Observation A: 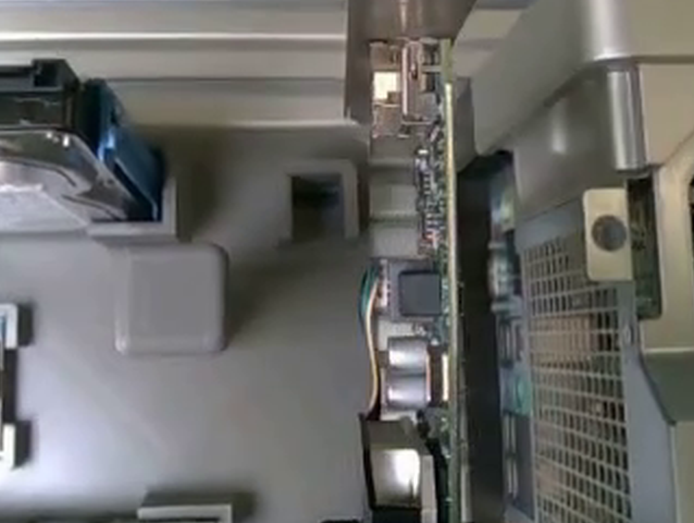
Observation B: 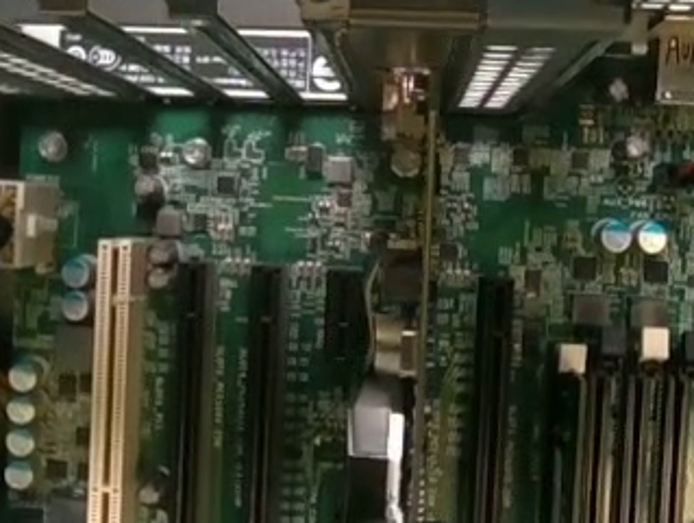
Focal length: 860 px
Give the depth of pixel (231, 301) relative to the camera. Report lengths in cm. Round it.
24cm
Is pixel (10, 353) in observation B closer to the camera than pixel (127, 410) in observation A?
yep
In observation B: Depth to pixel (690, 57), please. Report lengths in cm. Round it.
21cm
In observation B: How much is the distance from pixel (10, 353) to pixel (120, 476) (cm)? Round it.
5cm
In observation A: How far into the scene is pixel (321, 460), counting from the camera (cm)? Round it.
36cm
